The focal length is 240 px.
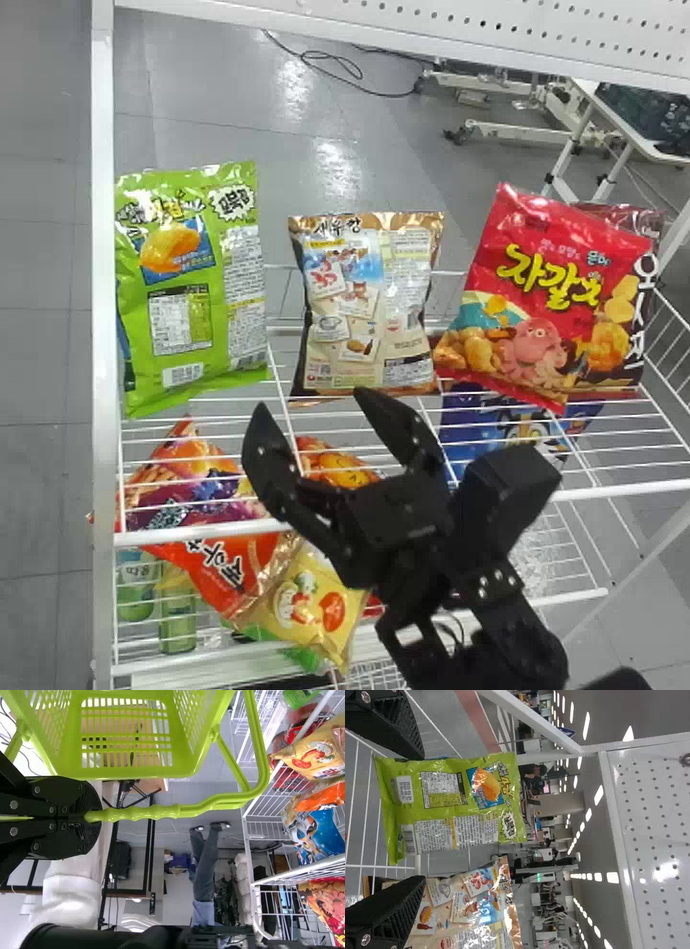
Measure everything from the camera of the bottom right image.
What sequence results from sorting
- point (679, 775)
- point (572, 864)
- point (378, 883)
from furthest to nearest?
1. point (572, 864)
2. point (679, 775)
3. point (378, 883)

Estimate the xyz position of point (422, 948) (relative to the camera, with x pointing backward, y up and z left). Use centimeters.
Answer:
(-29.0, -15.9, 11.7)

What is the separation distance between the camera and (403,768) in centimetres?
34.6

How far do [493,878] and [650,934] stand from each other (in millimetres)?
244

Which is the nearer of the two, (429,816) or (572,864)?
(429,816)

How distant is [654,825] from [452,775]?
1.088 ft

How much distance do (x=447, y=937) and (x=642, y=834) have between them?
322 millimetres

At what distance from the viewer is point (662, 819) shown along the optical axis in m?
0.37

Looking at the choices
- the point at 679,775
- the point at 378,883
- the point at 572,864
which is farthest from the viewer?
the point at 572,864

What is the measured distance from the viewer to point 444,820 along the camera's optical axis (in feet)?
1.19

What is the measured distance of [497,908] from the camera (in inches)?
13.69

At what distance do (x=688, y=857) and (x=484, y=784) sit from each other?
13.25 inches

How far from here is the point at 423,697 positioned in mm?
2602

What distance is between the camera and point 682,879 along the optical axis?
34.9cm

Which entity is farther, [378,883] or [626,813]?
[626,813]

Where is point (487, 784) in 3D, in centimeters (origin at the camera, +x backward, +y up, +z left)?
(-39.3, 5.9, 4.9)

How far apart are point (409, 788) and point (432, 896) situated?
159 millimetres

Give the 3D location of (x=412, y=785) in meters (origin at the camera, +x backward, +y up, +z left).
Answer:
(-0.347, 0.050, 0.155)

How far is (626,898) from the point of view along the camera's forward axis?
0.35m

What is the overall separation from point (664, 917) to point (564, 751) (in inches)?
12.08

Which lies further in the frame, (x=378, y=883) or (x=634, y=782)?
(x=634, y=782)

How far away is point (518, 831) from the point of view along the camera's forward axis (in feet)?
1.41

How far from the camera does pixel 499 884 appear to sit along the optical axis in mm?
371
